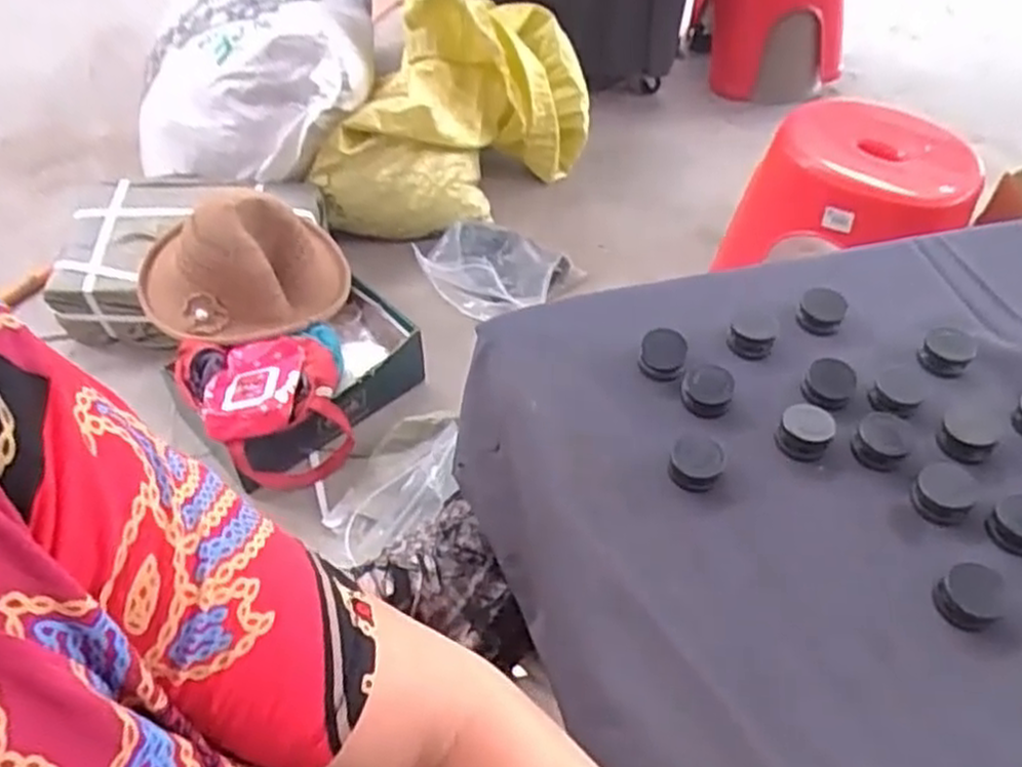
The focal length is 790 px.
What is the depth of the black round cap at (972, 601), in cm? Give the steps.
Edges: (932, 597), (1003, 597)
Actual size ≈ 4.0 cm
Size in pixels = 1003 − 932 = 71 px
Distance from the camera = focal length × actual size ÷ size in pixels = 790 × 4.0 ÷ 71 = 44.5 cm
